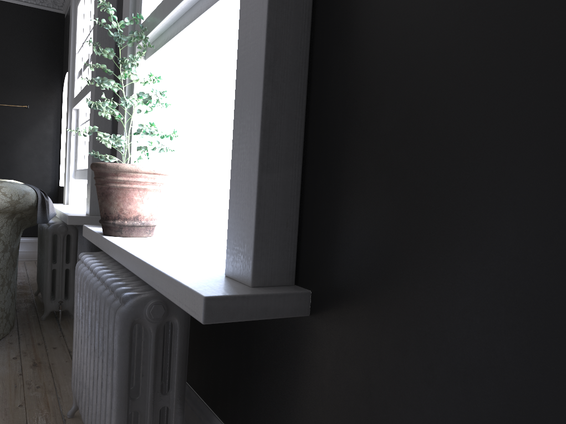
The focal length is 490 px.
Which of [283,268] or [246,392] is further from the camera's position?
[246,392]

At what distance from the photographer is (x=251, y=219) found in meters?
1.29

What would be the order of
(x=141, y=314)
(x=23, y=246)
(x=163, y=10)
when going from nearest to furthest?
(x=141, y=314) → (x=163, y=10) → (x=23, y=246)

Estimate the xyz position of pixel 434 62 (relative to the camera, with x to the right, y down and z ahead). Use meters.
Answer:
(0.29, -0.29, 0.94)

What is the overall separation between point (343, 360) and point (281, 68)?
75 centimetres

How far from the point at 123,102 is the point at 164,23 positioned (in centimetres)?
41

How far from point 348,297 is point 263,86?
22.5 inches

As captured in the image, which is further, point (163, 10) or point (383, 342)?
point (163, 10)

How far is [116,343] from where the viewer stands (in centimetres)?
154

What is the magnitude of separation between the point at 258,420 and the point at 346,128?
3.10 ft

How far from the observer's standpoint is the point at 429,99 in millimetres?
952

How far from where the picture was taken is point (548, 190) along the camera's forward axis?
736mm

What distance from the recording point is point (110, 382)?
1619mm

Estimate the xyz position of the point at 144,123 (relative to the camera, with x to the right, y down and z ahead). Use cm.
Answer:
(-75, -49, 270)

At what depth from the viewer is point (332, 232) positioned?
1.21m

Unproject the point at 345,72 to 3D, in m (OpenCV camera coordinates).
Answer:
(0.15, -0.34, 1.19)

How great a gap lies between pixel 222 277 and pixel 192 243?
2.76 feet

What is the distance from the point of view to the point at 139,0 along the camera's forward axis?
8.56 ft

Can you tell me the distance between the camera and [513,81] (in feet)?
2.61

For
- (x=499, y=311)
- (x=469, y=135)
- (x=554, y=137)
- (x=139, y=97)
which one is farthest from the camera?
(x=139, y=97)

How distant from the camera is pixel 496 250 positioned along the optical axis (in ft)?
2.65

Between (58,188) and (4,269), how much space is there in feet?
12.9
